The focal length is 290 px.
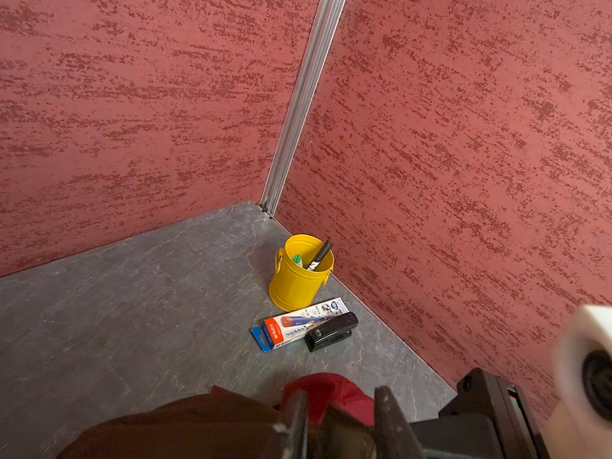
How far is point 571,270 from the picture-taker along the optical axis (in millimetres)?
427

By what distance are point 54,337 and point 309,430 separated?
46.8 centimetres

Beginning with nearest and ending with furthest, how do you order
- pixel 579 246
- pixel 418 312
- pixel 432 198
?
pixel 579 246 < pixel 432 198 < pixel 418 312

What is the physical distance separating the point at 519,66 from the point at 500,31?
5.7 centimetres

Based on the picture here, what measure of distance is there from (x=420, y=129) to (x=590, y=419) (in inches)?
20.85

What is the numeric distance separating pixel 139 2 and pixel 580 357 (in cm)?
49.9

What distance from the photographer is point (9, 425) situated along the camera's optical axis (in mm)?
350

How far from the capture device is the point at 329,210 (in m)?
0.721

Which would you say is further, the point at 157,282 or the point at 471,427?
the point at 157,282

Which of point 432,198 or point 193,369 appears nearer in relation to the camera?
point 193,369

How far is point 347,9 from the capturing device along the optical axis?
0.566 m

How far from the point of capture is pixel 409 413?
0.497 metres

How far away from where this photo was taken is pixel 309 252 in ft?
1.902

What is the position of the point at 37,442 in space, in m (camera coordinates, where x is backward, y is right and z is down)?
(-0.345, -0.285, 0.216)

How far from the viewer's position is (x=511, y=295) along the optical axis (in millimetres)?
494

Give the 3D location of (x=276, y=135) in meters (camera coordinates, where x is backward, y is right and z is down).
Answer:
(-0.709, -0.065, -0.206)

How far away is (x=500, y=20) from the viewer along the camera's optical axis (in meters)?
0.415

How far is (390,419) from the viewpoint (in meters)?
0.074

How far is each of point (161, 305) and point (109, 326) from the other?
70mm

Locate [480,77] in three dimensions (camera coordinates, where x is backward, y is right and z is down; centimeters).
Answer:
(-44.9, 28.6, -23.3)

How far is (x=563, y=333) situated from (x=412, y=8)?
1.873 ft

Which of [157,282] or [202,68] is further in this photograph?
[157,282]

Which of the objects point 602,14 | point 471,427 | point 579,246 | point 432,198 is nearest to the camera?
point 471,427
